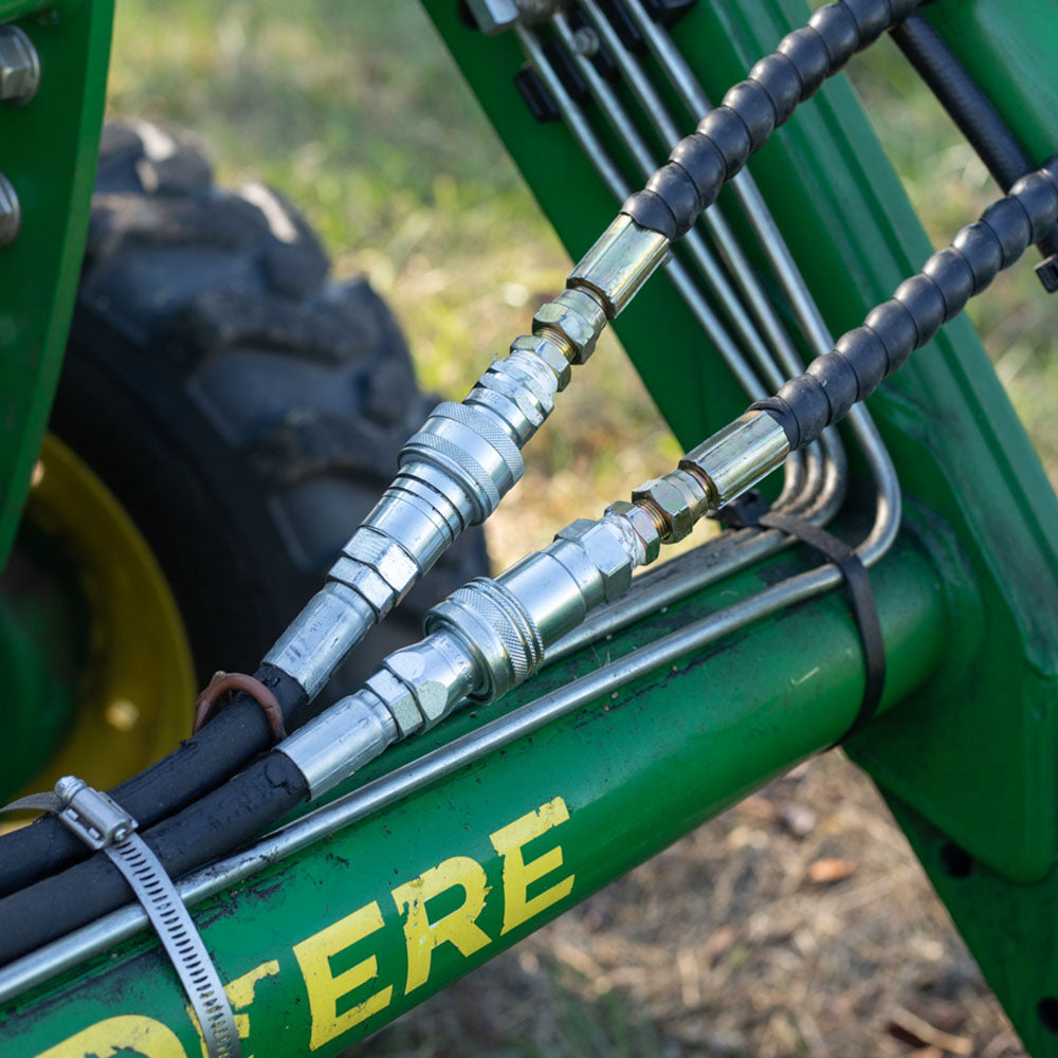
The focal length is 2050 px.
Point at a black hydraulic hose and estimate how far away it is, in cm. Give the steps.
Location: (962, 99)
Opposite edges: (905, 21), (1019, 178)
Size in pixels = √((1019 − 905)² + (178 − 21)²) = 194 px
Actual size ≈ 8.1 cm
Depth = focal length × actual size / size in pixels = 2050 × 8.1 / 194 = 85.6 cm
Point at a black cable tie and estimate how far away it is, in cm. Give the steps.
Location: (854, 582)
Opposite edges: (754, 489), (883, 686)
Size in pixels = √((883 − 754)² + (686 − 489)²) = 235 px
Actual size ≈ 9.7 cm
Depth = focal length × actual size / size in pixels = 2050 × 9.7 / 235 = 84.6 cm
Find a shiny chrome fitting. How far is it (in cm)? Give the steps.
Location: (469, 454)
Opposite edges: (426, 420), (510, 488)
Size in pixels = √((510 − 426)² + (488 − 420)²) = 108 px
Actual size ≈ 3.8 cm
Depth = focal length × actual size / size in pixels = 2050 × 3.8 / 108 = 72.1 cm
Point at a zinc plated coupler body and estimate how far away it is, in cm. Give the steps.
Location: (530, 606)
Opposite edges: (302, 771), (780, 429)
Size in pixels = √((780 − 302)² + (771 − 429)²) = 588 px
Actual size ≈ 20.4 cm
Depth = focal length × actual size / size in pixels = 2050 × 20.4 / 588 = 71.1 cm
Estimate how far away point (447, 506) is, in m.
0.72
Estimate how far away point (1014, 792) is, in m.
0.87
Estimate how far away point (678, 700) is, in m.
0.79
